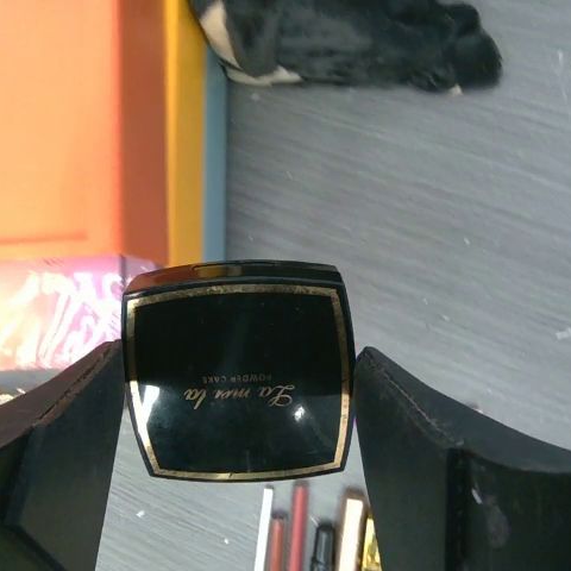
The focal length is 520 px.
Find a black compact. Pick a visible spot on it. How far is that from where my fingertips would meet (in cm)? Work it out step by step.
Where the fingertips would meet: pixel (237, 354), depth ≈ 14.9 cm
Black compact: pixel (234, 326), depth ≈ 13.5 cm
Ahead = object depth - fingertip depth = 13.5 - 14.9 = -1.4 cm
Right of the fingertips ≈ 0.0 cm
Down from the fingertips ≈ -0.9 cm
Total distance = √(ahead² + right² + down²) = √((-1.4)² + 0.0² + (-0.9)²) = 1.7 cm
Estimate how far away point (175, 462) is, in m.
0.15
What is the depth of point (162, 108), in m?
0.29
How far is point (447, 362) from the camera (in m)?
0.41
